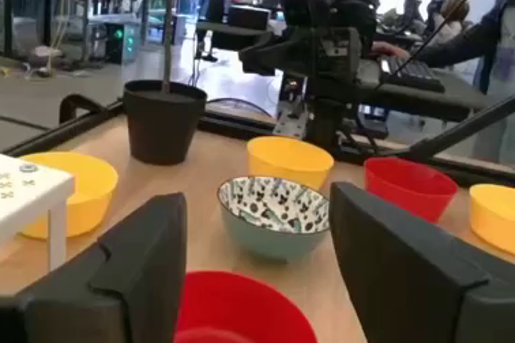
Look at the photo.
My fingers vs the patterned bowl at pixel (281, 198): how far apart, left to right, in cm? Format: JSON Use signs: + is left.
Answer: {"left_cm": -6.0}
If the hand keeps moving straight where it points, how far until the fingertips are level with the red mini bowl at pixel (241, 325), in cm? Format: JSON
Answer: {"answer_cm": 15.3}
